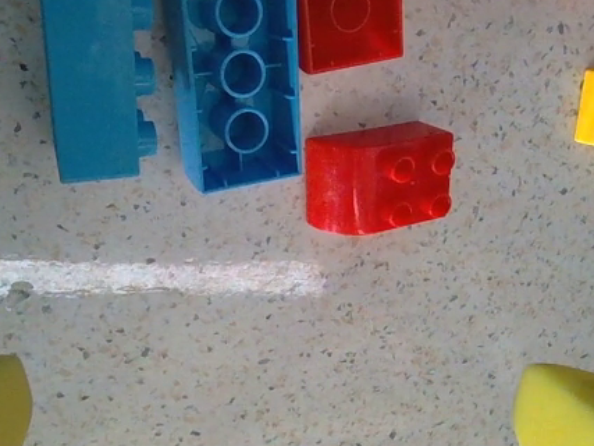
nearer the camera? the white scuff near column 131, row 278 or the spot at pixel column 267, row 381
(Use "n/a" if it's out of view.) The white scuff near column 131, row 278
How far away does the upturned blue brick sit from the point where this was shot? Measure in cm. (Use "n/a" if it's out of view.) Roughly 14.4 cm
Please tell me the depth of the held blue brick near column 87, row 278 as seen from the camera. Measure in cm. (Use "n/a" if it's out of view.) n/a
Any small red sloped brick in view? Answer yes or no. Yes
